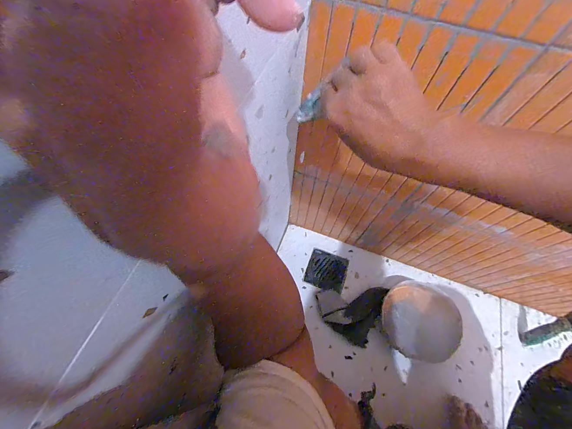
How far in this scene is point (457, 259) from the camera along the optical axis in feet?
2.132

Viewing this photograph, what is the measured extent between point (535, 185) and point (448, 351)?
2.086 feet

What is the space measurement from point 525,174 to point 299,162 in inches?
14.72

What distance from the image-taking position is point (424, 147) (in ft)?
0.746

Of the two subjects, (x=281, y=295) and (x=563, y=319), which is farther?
(x=563, y=319)

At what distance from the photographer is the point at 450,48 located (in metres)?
0.267

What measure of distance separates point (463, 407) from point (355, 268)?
0.400m

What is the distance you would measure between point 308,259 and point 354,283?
0.148 metres

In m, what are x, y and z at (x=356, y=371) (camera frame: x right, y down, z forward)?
(0.176, 0.393, 0.636)

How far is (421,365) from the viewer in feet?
2.148

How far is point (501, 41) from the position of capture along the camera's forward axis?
247 millimetres

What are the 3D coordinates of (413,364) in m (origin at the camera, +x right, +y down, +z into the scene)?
(0.329, 0.387, 0.658)

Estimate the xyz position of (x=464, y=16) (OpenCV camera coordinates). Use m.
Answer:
(0.169, -0.187, 0.241)

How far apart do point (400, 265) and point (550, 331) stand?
1.198 feet

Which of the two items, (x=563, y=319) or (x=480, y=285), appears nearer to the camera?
(x=563, y=319)

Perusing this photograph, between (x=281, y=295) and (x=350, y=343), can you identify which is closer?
(x=281, y=295)

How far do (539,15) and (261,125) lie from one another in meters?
0.263

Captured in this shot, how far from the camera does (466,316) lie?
0.716m

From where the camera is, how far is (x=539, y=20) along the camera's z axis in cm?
22.8

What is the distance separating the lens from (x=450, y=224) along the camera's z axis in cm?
52.8

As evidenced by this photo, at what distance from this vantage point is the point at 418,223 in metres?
0.562

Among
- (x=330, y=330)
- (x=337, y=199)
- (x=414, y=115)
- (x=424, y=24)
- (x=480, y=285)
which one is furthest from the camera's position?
(x=480, y=285)

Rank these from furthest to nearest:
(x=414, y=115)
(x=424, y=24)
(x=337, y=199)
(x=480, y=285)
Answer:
(x=480, y=285)
(x=337, y=199)
(x=424, y=24)
(x=414, y=115)
